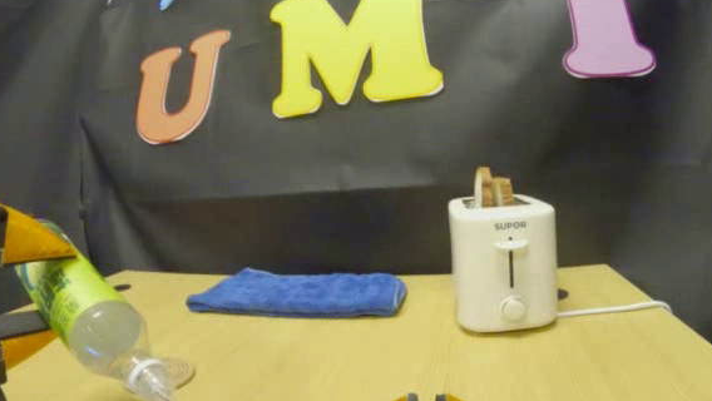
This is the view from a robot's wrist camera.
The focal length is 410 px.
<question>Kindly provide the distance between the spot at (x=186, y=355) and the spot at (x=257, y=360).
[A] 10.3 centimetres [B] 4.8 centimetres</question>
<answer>A</answer>
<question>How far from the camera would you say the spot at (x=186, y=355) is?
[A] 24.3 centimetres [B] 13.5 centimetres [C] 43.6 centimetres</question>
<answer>C</answer>
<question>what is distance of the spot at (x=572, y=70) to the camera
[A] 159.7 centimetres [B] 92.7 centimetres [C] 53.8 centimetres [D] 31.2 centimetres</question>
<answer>C</answer>
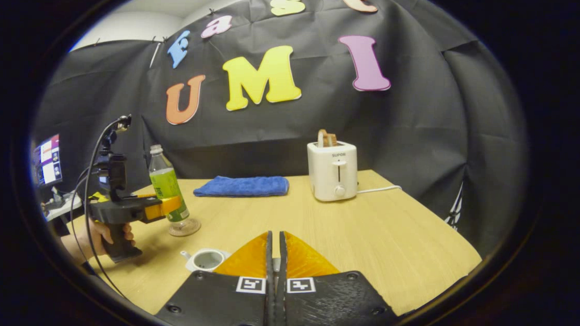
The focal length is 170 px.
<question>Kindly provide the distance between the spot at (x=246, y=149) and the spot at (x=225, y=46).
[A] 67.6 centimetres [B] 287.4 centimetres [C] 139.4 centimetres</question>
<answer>A</answer>
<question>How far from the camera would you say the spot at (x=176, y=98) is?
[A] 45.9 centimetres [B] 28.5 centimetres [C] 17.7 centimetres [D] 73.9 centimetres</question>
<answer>D</answer>
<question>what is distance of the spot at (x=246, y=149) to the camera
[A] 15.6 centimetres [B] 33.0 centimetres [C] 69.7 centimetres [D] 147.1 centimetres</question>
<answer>C</answer>
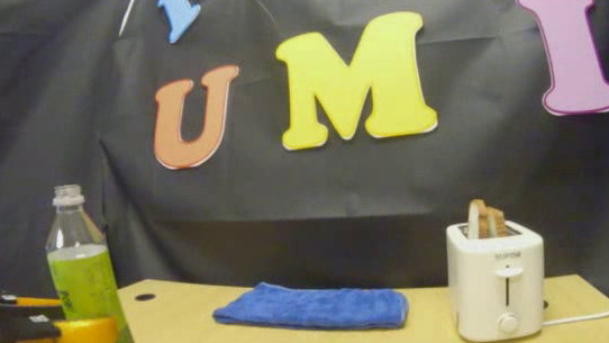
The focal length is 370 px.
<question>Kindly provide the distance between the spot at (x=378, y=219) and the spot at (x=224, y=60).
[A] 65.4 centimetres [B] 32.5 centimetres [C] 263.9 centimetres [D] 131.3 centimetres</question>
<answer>A</answer>
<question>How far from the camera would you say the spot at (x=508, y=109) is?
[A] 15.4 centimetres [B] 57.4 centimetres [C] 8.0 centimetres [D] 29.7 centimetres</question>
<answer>B</answer>
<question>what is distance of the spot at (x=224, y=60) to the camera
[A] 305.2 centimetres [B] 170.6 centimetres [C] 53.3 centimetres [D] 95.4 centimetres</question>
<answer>D</answer>
